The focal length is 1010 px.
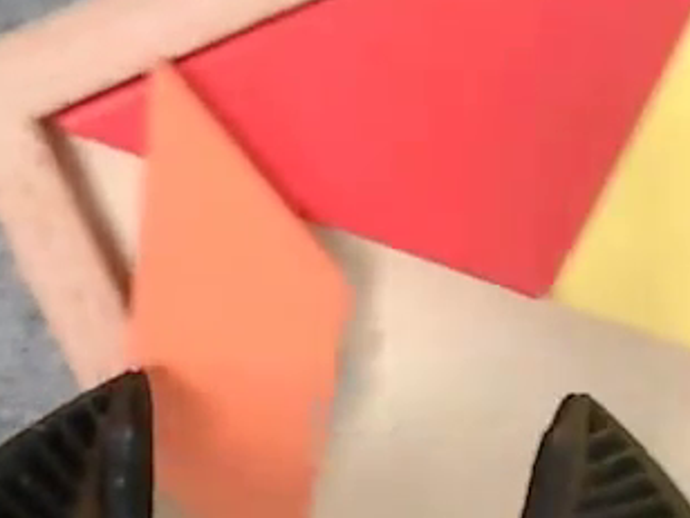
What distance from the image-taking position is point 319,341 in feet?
0.441

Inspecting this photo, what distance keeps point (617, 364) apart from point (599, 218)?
0.026m

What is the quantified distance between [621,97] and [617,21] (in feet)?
0.034

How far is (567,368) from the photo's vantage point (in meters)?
0.158

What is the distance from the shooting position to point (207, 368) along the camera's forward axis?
0.136 meters

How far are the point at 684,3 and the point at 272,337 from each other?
6.9cm

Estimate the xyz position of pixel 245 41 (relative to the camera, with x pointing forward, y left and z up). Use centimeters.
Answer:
(12.5, 1.2, 2.7)

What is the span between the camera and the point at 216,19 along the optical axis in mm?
123

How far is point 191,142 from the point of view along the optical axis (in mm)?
125

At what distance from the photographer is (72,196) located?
4.99 inches

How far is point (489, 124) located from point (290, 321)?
3.7 centimetres

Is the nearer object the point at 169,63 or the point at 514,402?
the point at 169,63

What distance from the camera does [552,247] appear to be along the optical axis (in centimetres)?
14.5

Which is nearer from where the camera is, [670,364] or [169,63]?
[169,63]

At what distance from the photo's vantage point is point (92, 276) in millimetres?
130

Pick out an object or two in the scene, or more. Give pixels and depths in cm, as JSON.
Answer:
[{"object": "square wooden tray", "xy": [1, 140], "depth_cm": 12.1}, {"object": "red triangle", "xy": [480, 93], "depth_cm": 13.5}]

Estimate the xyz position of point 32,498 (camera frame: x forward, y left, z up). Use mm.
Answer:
(101, 32, -25)
